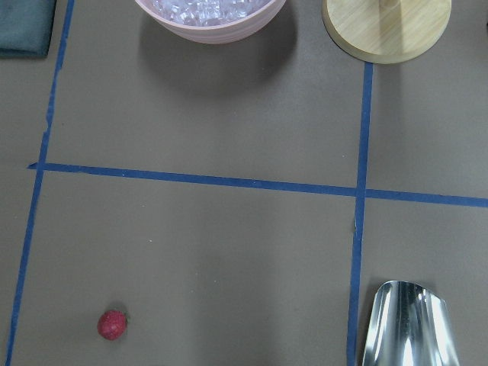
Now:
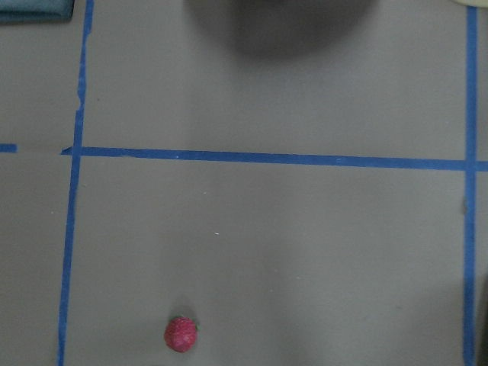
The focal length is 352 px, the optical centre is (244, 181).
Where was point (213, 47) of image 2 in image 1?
[159, 86]
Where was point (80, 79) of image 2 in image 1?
[49, 106]
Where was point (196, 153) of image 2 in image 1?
[139, 172]
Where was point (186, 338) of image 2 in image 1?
[114, 327]
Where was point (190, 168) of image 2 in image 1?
[133, 184]
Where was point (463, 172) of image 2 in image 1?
[354, 198]
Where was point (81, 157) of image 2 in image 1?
[44, 171]
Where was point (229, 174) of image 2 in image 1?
[164, 190]
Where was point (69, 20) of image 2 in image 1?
[45, 58]
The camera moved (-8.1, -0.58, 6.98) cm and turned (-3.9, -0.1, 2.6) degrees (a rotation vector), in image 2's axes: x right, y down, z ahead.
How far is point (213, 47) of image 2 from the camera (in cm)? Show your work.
Match in image 1: (159, 86)
Lens distortion: small
With the camera's turn undone = (159, 86) rotated by (3.9, 0.1, -2.6) degrees = (153, 64)
Disparity in x = 153 - 213 = -60 px
Pixels from centre = 153 - 244 = -91 px
Depth = (focal length × move right - pixels from centre × move ahead) / disparity = (352 × (-8.1) - (-91) × 6.98) / (-60) = (-2851.2 - (-635.18)) / (-60) = -2216.02 / (-60) = 36.9 cm
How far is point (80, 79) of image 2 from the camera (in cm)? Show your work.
Match in image 1: (49, 106)
Lens distortion: small
With the camera's turn undone = (49, 106) rotated by (3.9, 0.1, -2.6) degrees = (43, 90)
Disparity in x = 43 - 80 = -37 px
Pixels from centre = 43 - 244 = -201 px
Depth = (focal length × move right - pixels from centre × move ahead) / disparity = (352 × (-8.1) - (-201) × 6.98) / (-37) = (-2851.2 - (-1402.98)) / (-37) = -1448.22 / (-37) = 39.1 cm
